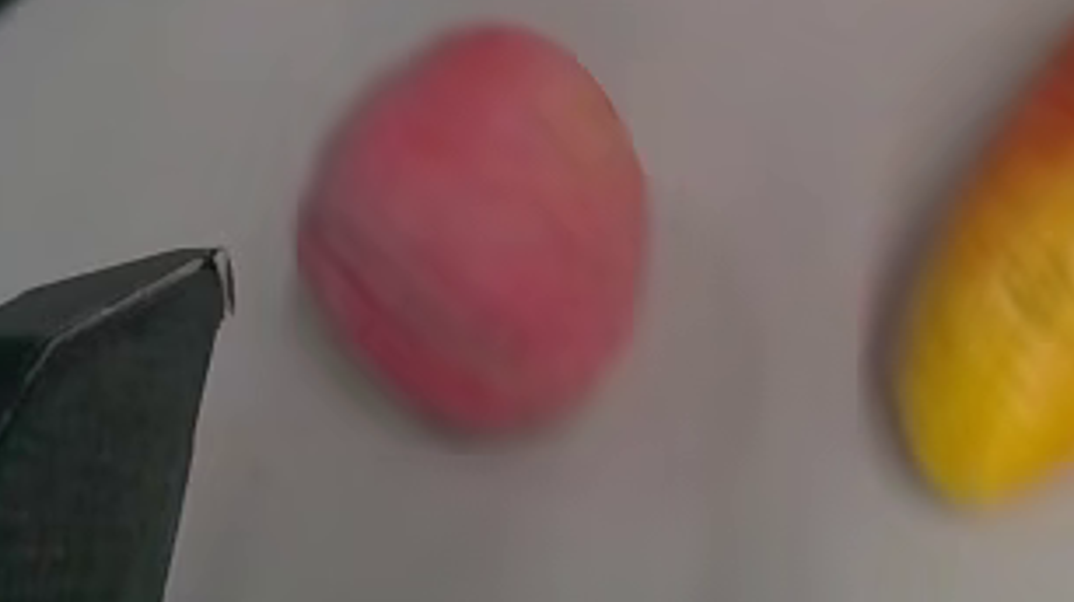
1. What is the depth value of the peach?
~8.6 inches
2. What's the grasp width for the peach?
~2.3 inches
